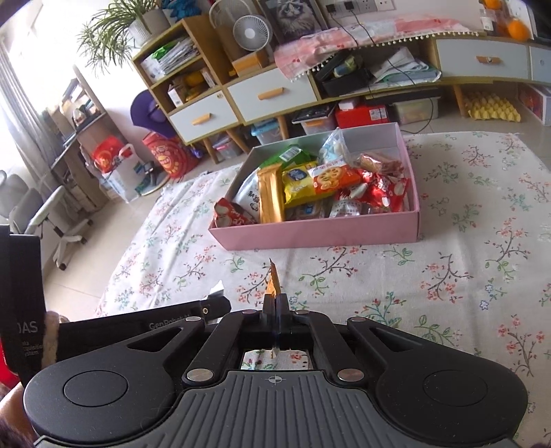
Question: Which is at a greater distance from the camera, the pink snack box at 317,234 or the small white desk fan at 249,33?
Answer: The small white desk fan is deeper.

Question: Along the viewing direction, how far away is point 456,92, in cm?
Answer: Estimated at 72.3 centimeters.

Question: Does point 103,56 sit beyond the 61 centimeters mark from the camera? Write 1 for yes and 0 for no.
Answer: 1

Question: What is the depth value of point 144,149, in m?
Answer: The depth is 1.543 meters.

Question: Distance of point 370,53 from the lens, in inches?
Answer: I'd estimate 31.3 inches.

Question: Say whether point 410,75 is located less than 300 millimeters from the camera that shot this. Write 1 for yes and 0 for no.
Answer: 0

